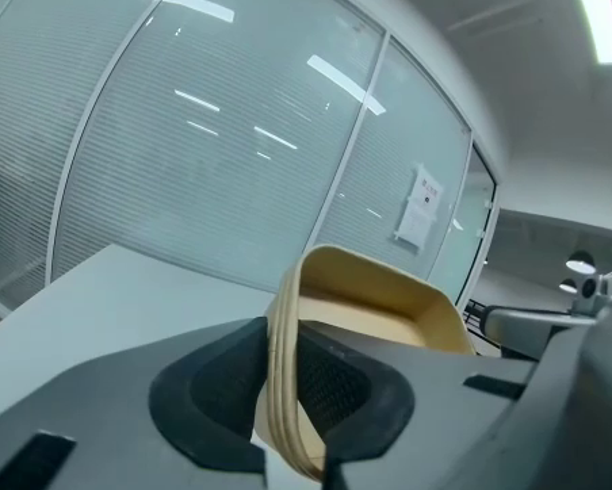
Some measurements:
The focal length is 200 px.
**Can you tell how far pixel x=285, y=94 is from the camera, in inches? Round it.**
That's 29 inches.

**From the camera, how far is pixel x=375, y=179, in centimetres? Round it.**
It's about 104 centimetres away.

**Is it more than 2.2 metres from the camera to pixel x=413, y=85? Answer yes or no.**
no

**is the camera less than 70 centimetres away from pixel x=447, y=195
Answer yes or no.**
no

